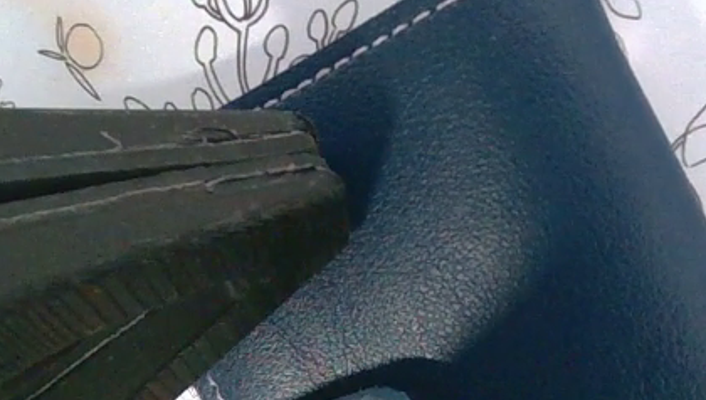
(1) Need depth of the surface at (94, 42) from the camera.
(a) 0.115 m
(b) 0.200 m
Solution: a
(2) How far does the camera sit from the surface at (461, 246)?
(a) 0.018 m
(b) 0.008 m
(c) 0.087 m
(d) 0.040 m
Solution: c
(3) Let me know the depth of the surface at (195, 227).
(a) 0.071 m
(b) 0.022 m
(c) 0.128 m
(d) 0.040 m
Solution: a
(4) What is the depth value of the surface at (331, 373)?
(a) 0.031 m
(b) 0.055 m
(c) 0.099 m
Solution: c
